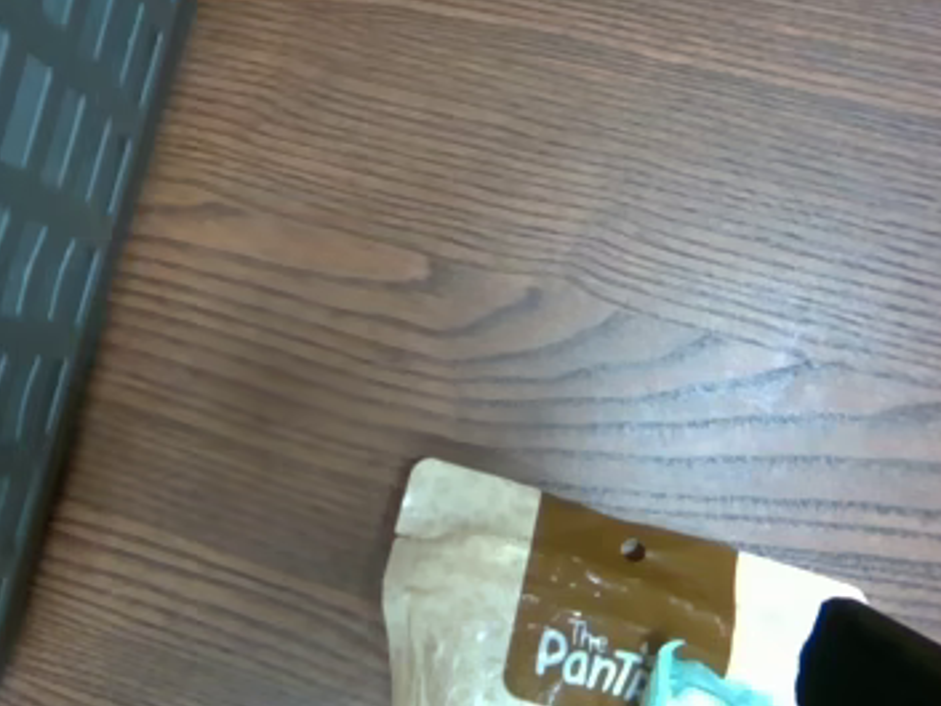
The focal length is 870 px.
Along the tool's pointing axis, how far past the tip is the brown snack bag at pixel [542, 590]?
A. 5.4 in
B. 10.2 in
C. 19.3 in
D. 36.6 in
A
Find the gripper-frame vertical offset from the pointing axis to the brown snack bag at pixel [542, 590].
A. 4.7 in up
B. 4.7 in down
B
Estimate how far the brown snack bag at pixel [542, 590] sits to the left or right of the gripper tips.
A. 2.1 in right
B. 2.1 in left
A
